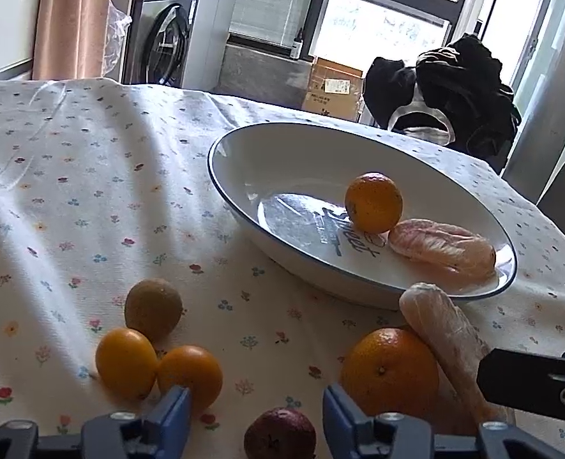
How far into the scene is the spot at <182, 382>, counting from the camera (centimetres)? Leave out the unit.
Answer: 16.5
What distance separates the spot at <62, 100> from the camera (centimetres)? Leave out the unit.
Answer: 41.2
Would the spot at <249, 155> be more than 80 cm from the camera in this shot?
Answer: no
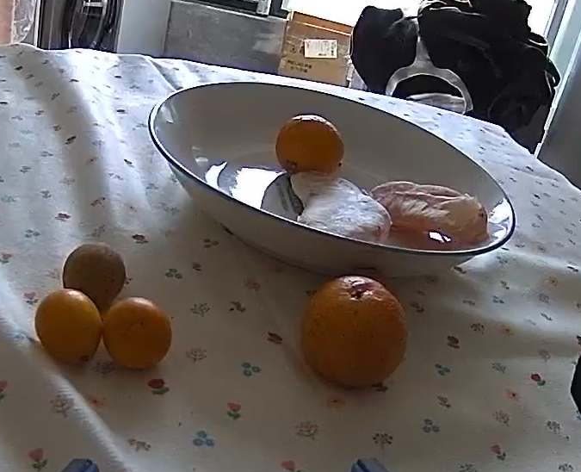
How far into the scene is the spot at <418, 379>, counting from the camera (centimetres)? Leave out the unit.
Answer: 25.9
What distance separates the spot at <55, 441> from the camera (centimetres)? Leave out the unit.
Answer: 18.1
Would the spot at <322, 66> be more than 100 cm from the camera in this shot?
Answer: yes
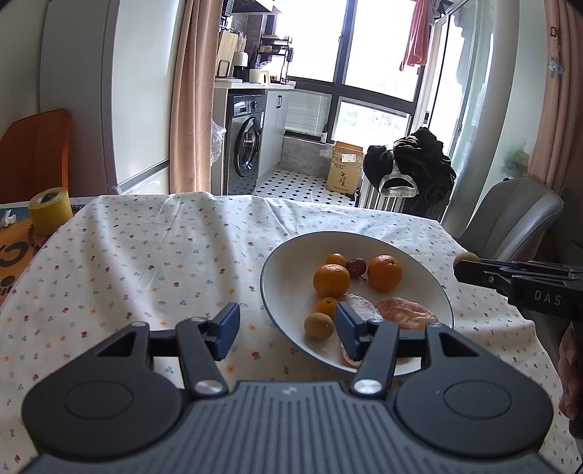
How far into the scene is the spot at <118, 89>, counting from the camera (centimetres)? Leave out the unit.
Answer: 63.6
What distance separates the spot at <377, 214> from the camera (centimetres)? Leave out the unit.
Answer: 50.4
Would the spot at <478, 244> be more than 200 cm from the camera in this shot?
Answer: no
